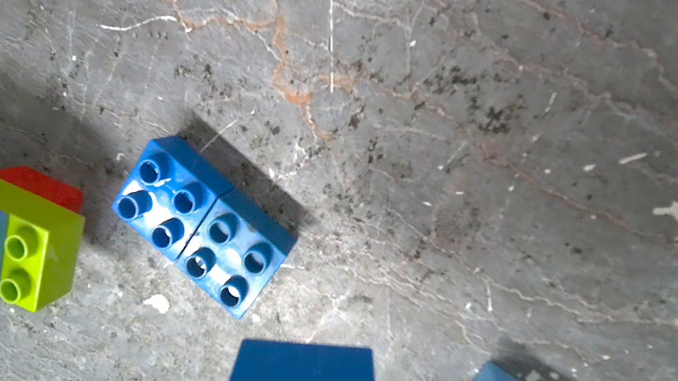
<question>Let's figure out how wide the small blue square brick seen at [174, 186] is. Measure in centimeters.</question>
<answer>3 cm</answer>
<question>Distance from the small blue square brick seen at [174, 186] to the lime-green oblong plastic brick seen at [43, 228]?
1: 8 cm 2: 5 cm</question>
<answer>2</answer>
